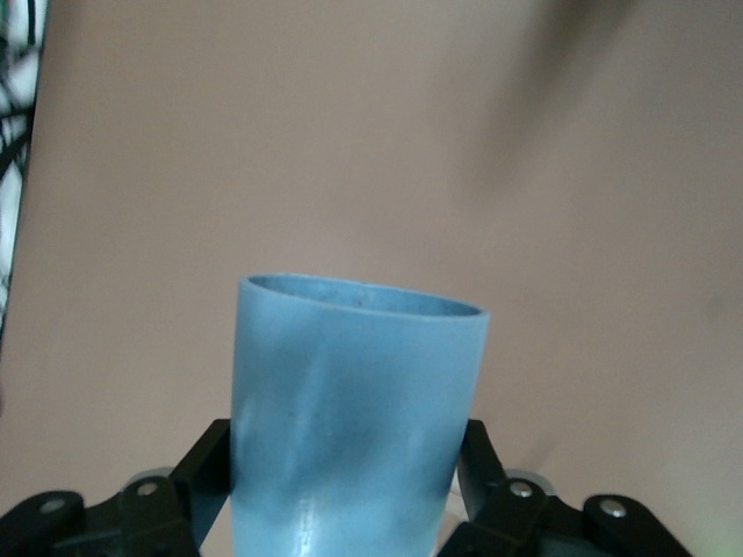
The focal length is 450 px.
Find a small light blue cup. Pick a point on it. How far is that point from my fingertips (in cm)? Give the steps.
Where the fingertips would meet: pixel (346, 453), depth ≈ 16.4 cm
Small light blue cup: pixel (354, 380), depth ≈ 10.6 cm
Ahead = object depth - fingertip depth = 10.6 - 16.4 = -5.8 cm
Right of the fingertips ≈ 0.6 cm
Down from the fingertips ≈ -4.0 cm
Straight-line distance = sqrt(ahead^2 + right^2 + down^2) = sqrt((-5.8)^2 + 0.6^2 + (-4.0)^2) = 7.1 cm
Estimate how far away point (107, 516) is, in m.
0.107
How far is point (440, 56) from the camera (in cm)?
37.0
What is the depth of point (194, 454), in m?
0.129
